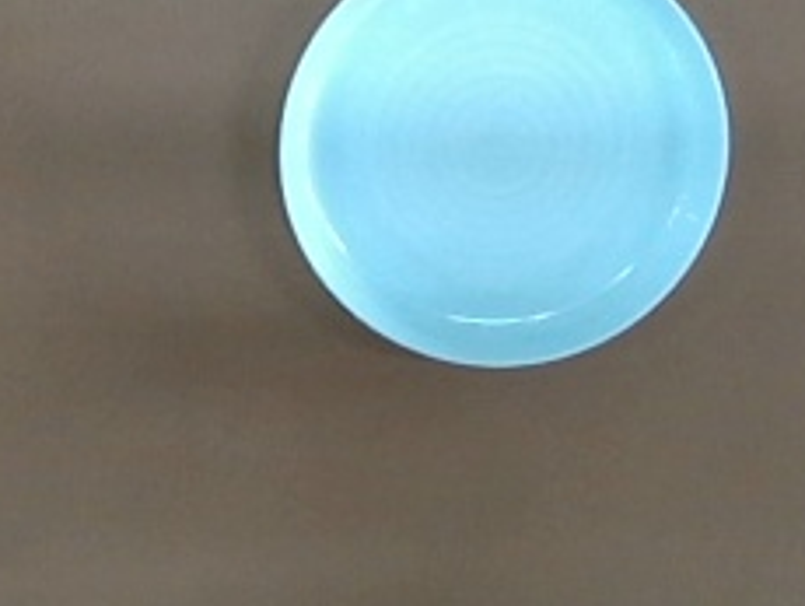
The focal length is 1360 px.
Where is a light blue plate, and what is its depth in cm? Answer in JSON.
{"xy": [502, 113], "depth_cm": 57.3}
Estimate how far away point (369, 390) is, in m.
0.604
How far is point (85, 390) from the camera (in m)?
0.606
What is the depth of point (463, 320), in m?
0.591
